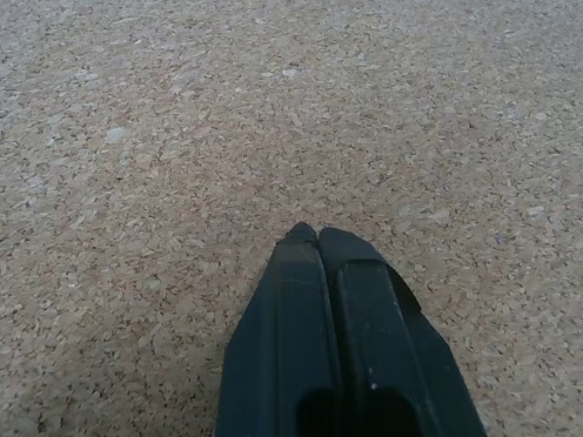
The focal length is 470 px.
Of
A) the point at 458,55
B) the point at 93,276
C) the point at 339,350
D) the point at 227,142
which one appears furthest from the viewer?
the point at 458,55

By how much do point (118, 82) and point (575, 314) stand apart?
12.9cm

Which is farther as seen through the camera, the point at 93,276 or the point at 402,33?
the point at 402,33

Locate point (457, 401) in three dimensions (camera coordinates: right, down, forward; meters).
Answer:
(0.021, 0.023, 0.060)

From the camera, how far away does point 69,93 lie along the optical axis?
0.125 m

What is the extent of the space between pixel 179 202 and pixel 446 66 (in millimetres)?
94

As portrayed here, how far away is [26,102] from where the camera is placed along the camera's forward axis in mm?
122

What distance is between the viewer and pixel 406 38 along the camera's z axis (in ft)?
0.493

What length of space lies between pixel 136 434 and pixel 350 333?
0.048m

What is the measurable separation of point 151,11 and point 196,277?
0.097 metres

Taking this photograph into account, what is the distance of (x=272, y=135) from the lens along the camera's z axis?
0.123 meters

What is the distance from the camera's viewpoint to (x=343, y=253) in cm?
8.6

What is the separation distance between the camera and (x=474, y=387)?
3.69 inches

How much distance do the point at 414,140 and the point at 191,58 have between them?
7.0 centimetres

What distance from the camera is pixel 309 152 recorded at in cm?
12.1

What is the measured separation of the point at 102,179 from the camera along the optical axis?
11.1 cm

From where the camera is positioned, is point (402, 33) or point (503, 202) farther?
point (402, 33)

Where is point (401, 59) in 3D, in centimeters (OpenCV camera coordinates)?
(3.4, -5.0, 14.5)

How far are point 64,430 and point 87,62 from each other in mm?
99

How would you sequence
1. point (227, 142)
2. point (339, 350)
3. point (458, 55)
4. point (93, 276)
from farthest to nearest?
point (458, 55), point (227, 142), point (93, 276), point (339, 350)

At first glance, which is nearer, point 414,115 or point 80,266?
point 80,266

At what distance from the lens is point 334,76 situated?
0.450ft

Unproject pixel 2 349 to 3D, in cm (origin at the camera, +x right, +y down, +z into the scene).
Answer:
(-5.7, 2.6, 8.9)
